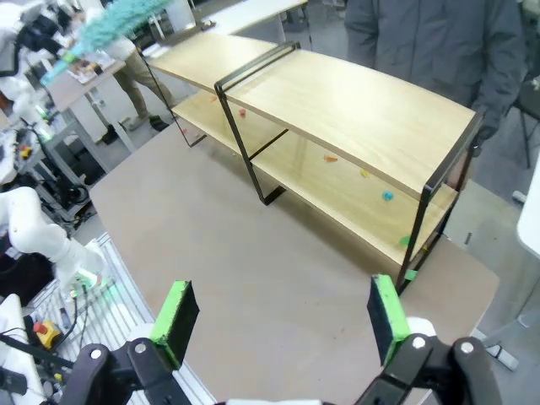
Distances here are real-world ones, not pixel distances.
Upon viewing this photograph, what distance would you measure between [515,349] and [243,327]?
1.338m

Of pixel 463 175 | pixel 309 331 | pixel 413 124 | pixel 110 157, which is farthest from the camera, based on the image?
pixel 110 157

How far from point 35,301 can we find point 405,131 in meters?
1.372

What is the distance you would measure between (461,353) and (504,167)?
2.180 metres

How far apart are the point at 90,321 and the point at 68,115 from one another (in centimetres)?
177.6

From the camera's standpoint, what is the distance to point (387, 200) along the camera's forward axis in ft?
1.742

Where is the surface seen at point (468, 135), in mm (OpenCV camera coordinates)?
(270, -100, 346)

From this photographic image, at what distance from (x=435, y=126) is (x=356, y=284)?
0.367 m

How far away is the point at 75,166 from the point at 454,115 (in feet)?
9.332

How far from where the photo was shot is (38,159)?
5.510 feet

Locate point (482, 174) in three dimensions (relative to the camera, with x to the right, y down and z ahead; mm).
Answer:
(1368, -223, 1632)

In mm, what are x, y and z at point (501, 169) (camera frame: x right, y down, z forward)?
(1542, -264, 1610)

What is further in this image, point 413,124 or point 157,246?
point 157,246

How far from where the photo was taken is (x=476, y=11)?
40.8 cm

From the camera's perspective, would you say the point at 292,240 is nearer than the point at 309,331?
No

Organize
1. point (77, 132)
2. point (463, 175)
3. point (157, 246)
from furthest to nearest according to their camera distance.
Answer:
point (77, 132) > point (157, 246) > point (463, 175)

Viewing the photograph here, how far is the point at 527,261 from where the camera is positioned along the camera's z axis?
1227 mm

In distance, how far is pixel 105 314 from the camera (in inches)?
33.65

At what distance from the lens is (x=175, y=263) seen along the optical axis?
74.9cm

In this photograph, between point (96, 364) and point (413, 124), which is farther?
point (413, 124)

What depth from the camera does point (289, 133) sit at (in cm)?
70.0

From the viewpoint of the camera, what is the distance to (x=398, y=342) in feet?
0.303

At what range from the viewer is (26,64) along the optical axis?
6.266ft
